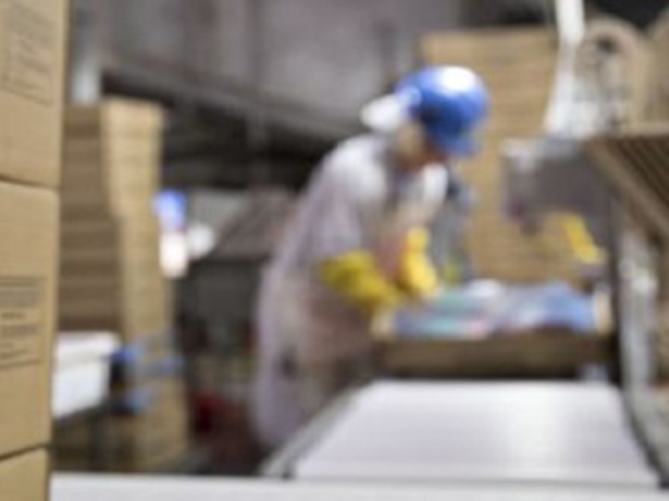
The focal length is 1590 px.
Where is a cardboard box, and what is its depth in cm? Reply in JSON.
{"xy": [496, 355], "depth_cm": 364.5}
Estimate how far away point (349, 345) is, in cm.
454.2
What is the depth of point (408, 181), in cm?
450.6
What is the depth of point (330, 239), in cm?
446.3
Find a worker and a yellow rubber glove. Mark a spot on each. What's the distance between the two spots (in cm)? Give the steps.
Worker: pixel (357, 246), depth: about 446.3 cm
Yellow rubber glove: pixel (361, 282), depth: about 425.4 cm
Gap across the image: about 9.1 cm
Depth gap = 446.3 - 425.4 = 20.9 cm
Distance = sqrt(gap across the image^2 + depth gap^2) = sqrt(9.1^2 + 20.9^2) = 22.8 cm
